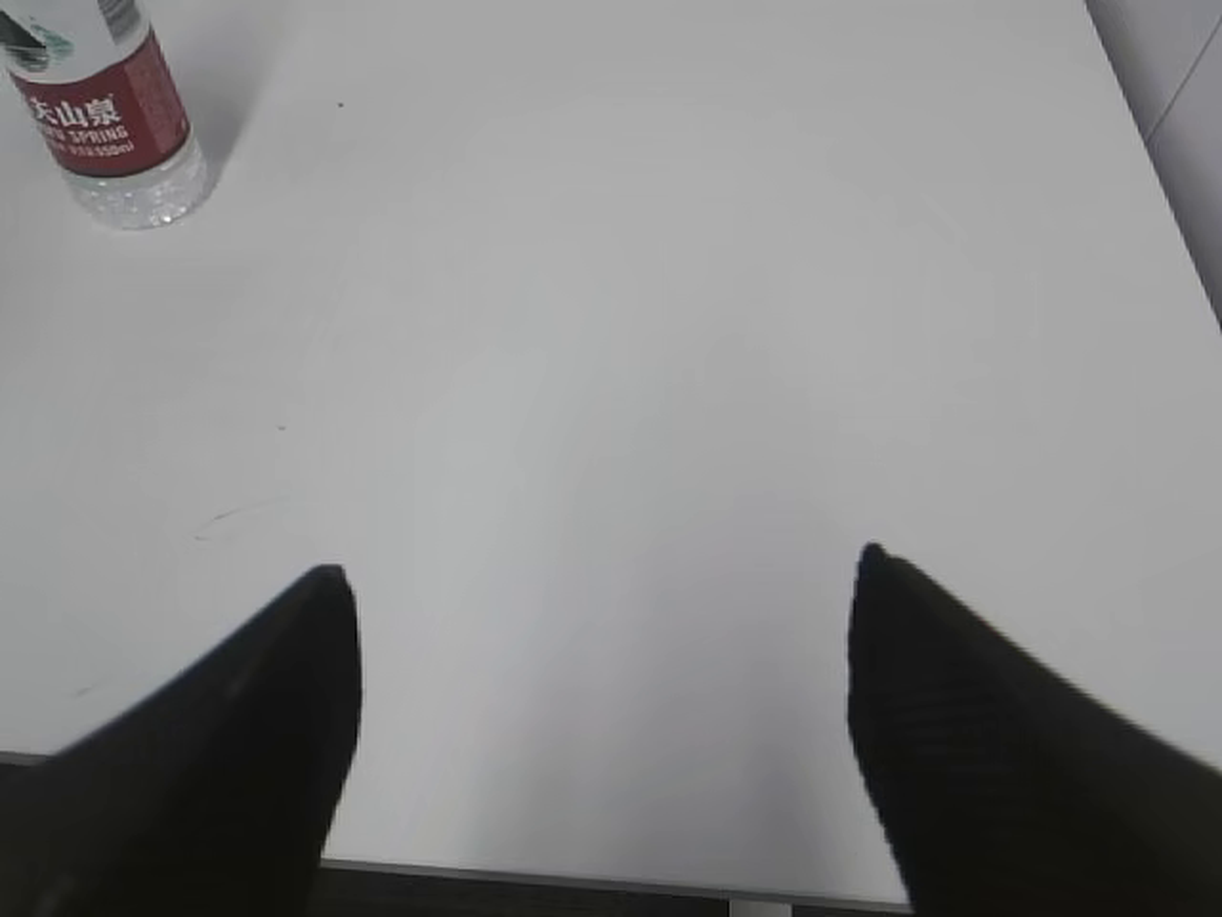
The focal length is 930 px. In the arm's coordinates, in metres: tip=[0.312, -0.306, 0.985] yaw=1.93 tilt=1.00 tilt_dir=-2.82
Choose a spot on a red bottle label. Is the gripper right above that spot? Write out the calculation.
Red bottle label: at (117, 123)
Going straight down, the gripper lands at: (554, 866)
Error right in the image ≈ -0.193 m
Error up in the image ≈ 0.287 m
Image right, in the arm's axes = (cos(yaw), sin(yaw)) = (cos(1.93), sin(1.93)) = (-0.352, 0.936)
Image up, in the arm's axes = (-sin(yaw), cos(yaw)) = (-0.936, -0.352)
Move = error right × image right + error up × image up = -0.193 × (-0.352, 0.936) + 0.287 × (-0.936, -0.352) = (-0.201, -0.282) m
New position = tip + move = (0.312, -0.306) + (-0.201, -0.282) = (0.111, -0.588) m
Length of the move = √((-0.201)² + (-0.282)²) = 0.346 m
Lined up (within 0.02 m)? 0.346 ≥ 0.02, so no
